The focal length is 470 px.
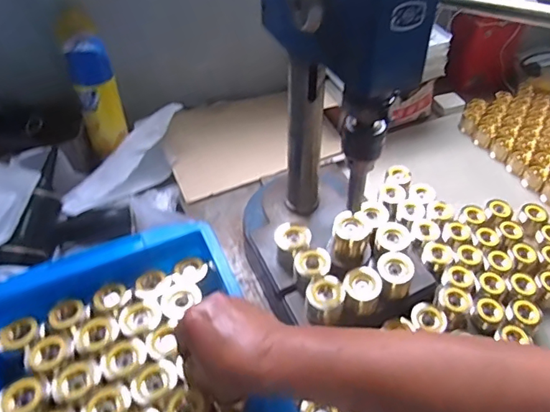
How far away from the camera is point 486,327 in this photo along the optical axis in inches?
22.08

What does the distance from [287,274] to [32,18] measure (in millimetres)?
491

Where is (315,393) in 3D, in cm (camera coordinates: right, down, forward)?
(3.4, 13.6, 37.4)

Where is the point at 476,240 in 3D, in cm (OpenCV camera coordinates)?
(28.8, 4.9, 64.4)

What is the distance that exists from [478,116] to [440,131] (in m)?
0.080

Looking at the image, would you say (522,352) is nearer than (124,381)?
Yes

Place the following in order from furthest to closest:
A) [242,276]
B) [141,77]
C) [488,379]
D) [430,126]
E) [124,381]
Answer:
[430,126]
[141,77]
[242,276]
[124,381]
[488,379]

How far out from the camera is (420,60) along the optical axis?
0.364 meters

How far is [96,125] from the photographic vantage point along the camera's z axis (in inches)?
27.96

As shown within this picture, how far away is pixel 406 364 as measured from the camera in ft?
1.128

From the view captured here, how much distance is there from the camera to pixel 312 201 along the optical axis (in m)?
0.636

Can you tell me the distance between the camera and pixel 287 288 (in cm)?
56.4

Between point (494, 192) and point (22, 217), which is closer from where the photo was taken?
point (22, 217)

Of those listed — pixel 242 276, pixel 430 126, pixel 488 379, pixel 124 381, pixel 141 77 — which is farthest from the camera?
pixel 430 126

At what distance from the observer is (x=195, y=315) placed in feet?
1.396

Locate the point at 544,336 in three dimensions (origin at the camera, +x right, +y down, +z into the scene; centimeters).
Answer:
(35.5, 17.0, 59.9)

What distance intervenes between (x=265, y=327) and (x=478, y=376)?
175mm

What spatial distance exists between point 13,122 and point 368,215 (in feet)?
1.687

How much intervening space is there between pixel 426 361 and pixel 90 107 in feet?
1.818

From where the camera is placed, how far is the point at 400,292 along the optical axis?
544 millimetres

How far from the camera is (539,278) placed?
601 millimetres

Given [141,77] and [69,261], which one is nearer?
[69,261]

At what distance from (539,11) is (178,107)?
1.899ft
